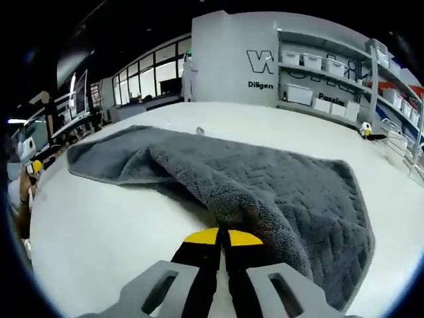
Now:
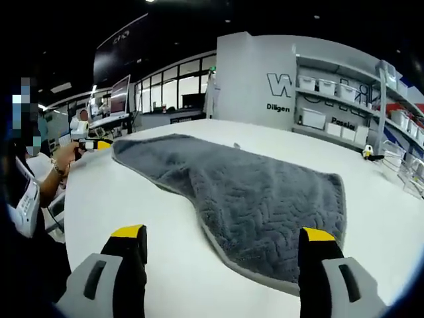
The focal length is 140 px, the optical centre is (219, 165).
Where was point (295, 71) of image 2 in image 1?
[277, 46]
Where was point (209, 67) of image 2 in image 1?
[185, 51]
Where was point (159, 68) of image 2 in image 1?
[134, 58]
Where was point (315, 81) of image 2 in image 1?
[299, 55]
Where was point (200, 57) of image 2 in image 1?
[175, 42]
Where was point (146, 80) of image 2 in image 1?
[123, 72]
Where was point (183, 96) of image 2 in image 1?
[161, 83]
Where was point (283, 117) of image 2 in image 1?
[266, 94]
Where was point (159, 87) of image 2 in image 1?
[136, 77]
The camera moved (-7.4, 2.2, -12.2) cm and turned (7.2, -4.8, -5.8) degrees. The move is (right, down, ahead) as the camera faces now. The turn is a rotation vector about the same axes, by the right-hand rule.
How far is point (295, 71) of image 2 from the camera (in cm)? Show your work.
Match in image 1: (277, 46)
Lens distortion: too large to triangulate
Estimated depth ≈ 183.7 cm
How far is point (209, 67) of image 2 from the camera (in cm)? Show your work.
Match in image 1: (185, 51)
Lens distortion: too large to triangulate
Estimated depth ≈ 333.5 cm
